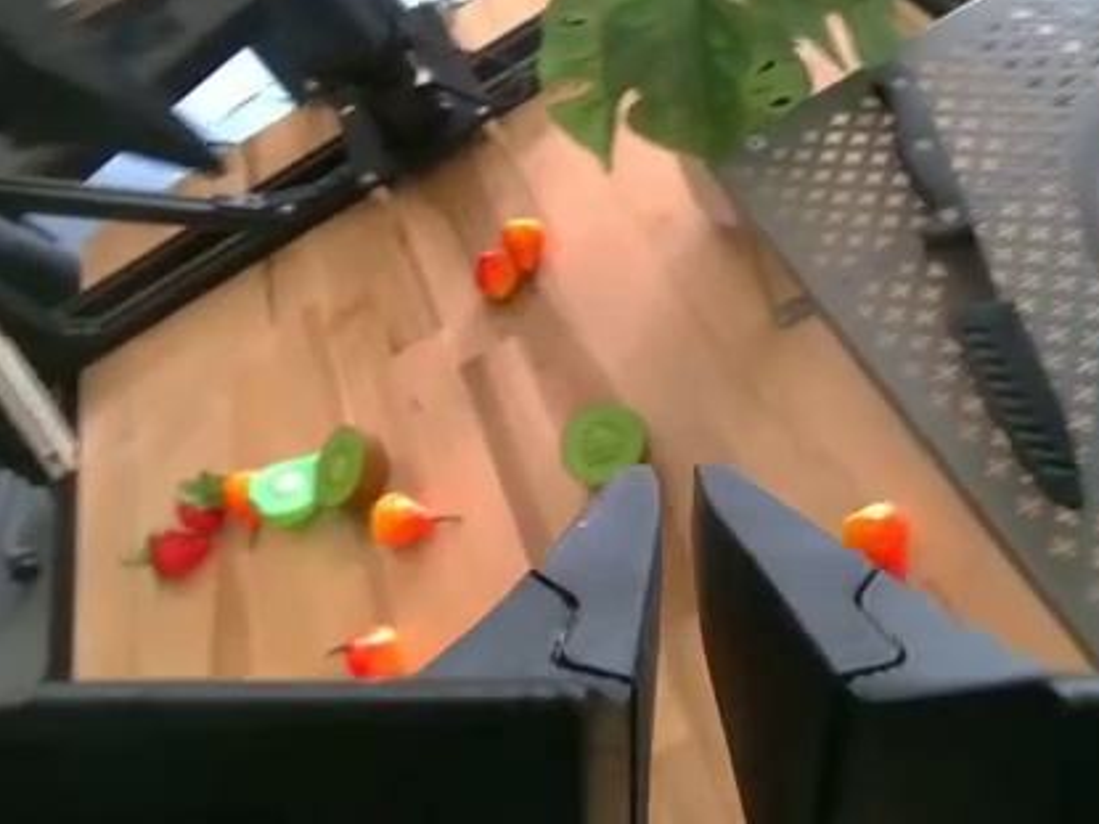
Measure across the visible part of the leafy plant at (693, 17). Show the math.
Actual size ≈ 16.6 cm
Endpoints: (544, 17), (891, 17)
Apparent size = 891 - 544 = 347 px
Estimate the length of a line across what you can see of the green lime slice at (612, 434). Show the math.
Actual size ≈ 4.8 cm
Endpoints: (564, 464), (639, 419)
Apparent size = sqrt((639 - 564)^2 + (464 - 419)^2) = 87 px
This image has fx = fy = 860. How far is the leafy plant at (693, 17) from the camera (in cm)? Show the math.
Distance = focal length * actual size / apparent size = 860 * 16.6 / 347 = 41.1 cm
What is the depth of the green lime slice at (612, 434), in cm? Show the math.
Distance = focal length * actual size / apparent size = 860 * 4.8 / 87 = 47.4 cm
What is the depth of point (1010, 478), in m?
0.28
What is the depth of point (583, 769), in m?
0.04
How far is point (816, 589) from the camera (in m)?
0.07
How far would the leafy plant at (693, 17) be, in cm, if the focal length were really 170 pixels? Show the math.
Distance = focal length * actual size / apparent size = 170 * 16.6 / 347 = 8.1 cm
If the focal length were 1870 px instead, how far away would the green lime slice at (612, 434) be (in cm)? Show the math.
Distance = focal length * actual size / apparent size = 1870 * 4.8 / 87 = 103.2 cm
